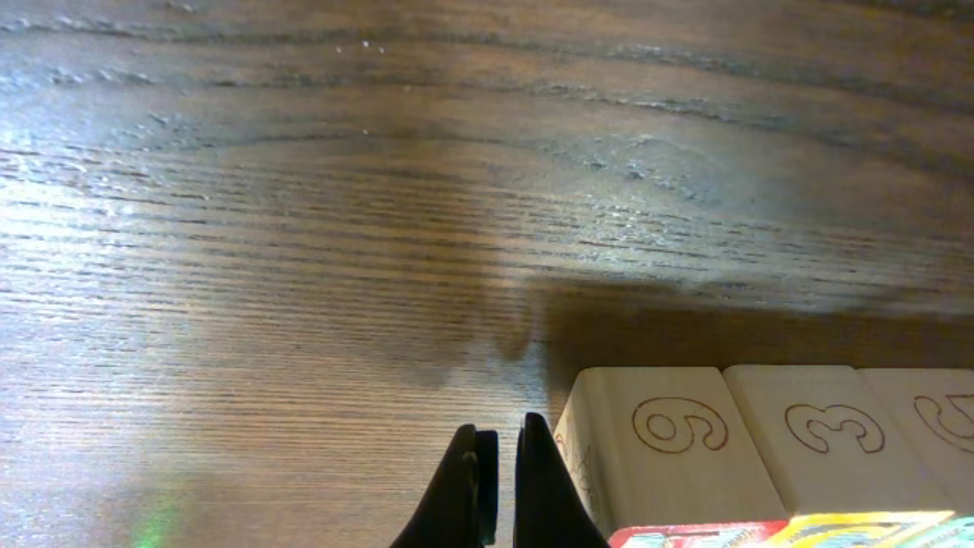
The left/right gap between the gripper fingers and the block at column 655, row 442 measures 31 millimetres to the right.
